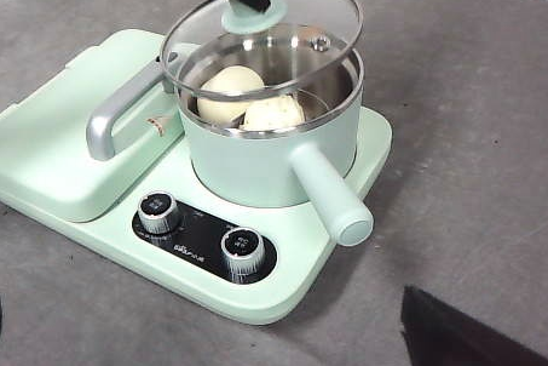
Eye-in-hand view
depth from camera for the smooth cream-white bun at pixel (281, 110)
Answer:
16.8 inches
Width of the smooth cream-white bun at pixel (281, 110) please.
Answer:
1.0 inches
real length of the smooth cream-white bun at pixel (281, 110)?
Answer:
1.8 inches
